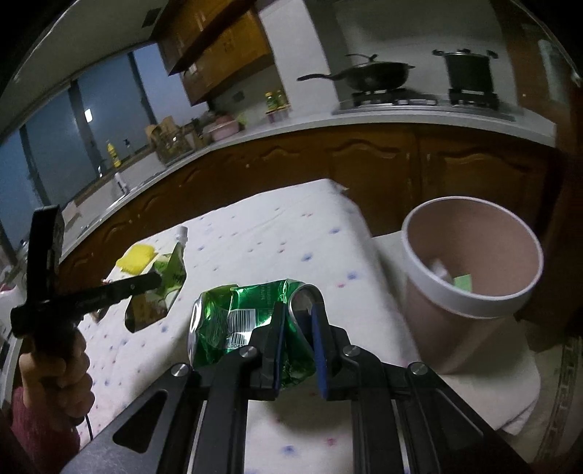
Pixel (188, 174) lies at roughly 1.36 m from the camera.
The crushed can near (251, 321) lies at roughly 0.12 m from the camera.
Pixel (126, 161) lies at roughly 1.37 m from the camera.
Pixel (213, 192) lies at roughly 1.50 m from the camera.
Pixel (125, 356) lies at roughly 0.24 m from the camera.
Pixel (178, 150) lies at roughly 1.55 m from the camera.
